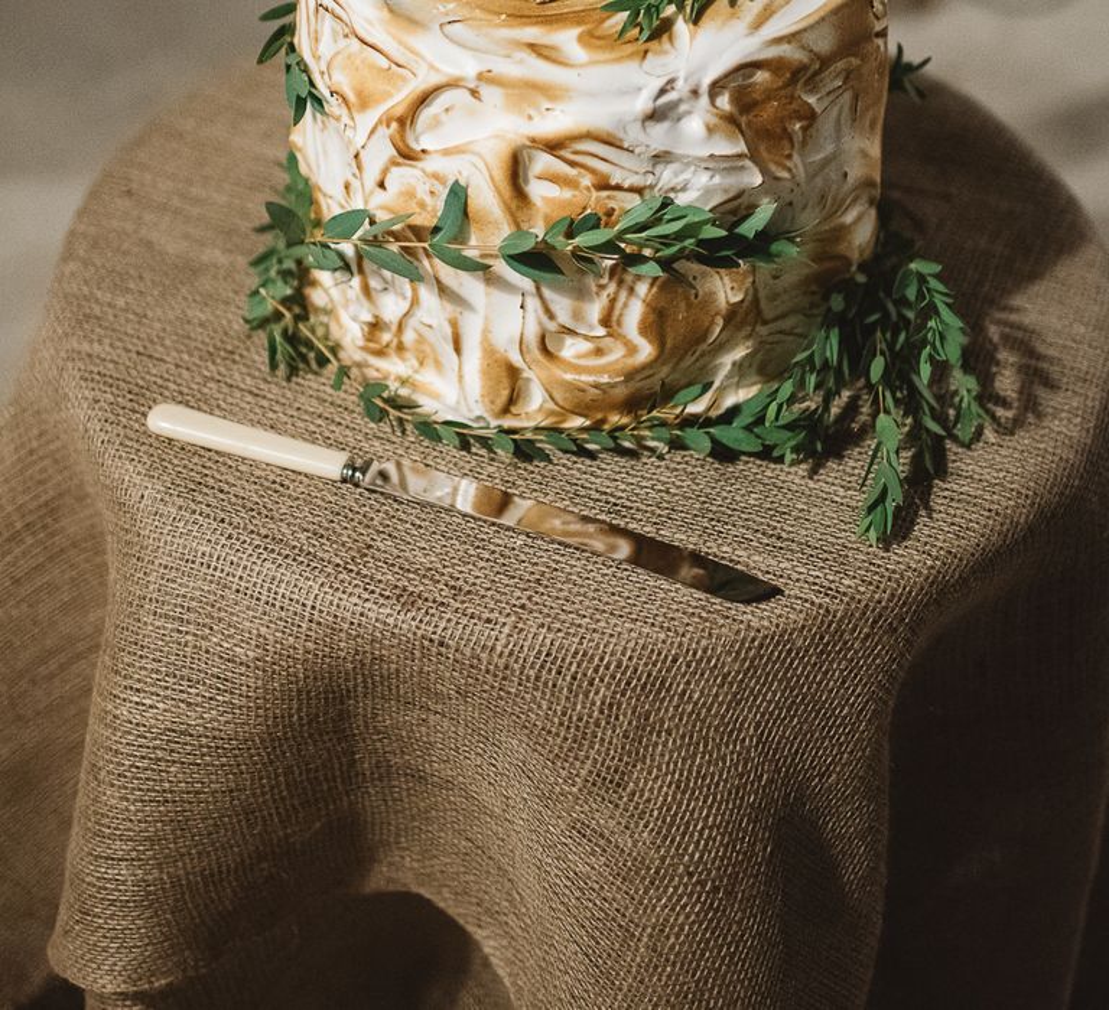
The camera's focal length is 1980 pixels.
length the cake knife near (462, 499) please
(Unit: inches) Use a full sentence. Lengthwise, the cake knife near (462, 499) comes in at around 11.4 in.
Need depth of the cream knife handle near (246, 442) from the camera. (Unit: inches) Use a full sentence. The cream knife handle near (246, 442) is at a depth of 35.2 in.
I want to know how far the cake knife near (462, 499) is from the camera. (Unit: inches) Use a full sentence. The photo places the cake knife near (462, 499) at a depth of 34.5 in.
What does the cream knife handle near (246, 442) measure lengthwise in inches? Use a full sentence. The overall length of the cream knife handle near (246, 442) works out to 3.6 in.
